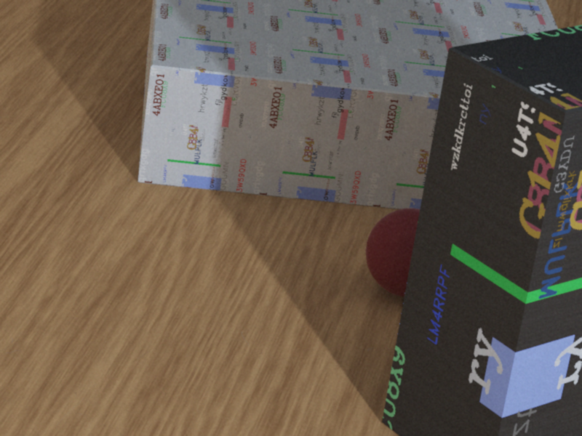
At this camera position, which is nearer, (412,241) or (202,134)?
(412,241)

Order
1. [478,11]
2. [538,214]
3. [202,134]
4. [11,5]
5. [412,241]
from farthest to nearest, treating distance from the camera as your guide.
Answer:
[11,5] > [478,11] > [202,134] > [412,241] > [538,214]

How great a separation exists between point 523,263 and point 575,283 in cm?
2.7

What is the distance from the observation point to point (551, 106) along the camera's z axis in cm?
70.7

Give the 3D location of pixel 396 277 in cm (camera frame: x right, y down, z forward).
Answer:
(4.6, 2.6, 89.5)

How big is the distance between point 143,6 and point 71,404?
44.8cm

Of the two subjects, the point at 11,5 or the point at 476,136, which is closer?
the point at 476,136

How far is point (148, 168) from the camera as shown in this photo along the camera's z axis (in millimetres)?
980

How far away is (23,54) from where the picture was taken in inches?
43.68

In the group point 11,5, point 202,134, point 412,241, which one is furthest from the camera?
point 11,5

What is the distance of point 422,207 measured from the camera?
30.34 inches

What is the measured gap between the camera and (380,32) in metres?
1.036

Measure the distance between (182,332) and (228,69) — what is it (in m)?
0.160

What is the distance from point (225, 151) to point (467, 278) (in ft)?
0.807

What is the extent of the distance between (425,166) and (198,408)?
22.8 centimetres

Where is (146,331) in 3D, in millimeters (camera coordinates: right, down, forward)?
(-61, 48, 855)

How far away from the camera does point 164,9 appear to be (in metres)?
1.024

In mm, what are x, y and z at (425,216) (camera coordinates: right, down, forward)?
(51, -1, 770)

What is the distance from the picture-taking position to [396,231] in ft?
2.931

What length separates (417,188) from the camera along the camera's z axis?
0.990 metres

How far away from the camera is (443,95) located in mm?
750

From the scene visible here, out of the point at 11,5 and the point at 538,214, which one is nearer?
the point at 538,214

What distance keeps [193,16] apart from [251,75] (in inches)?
2.95
